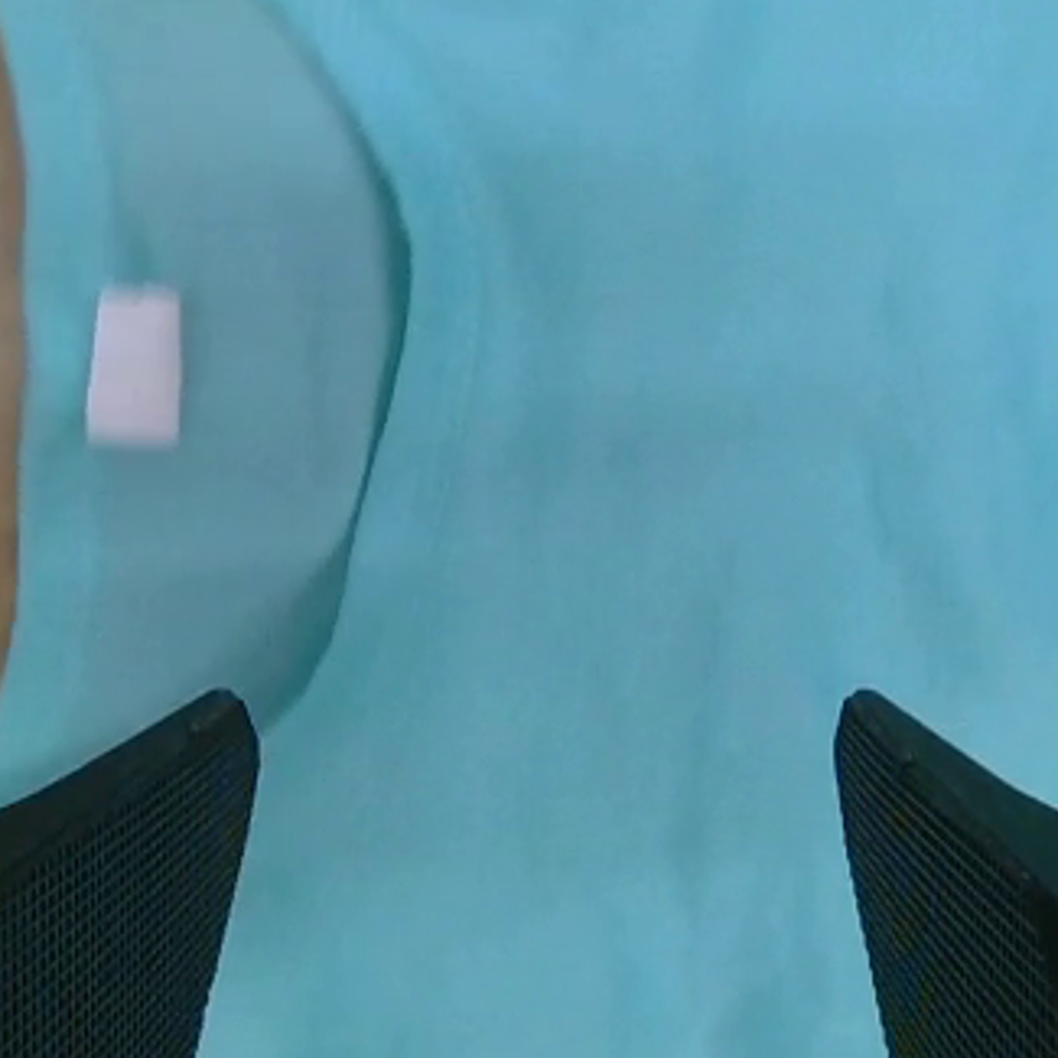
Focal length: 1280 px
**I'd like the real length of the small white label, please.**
1.1 inches.

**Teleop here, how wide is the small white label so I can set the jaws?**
0.6 inches.

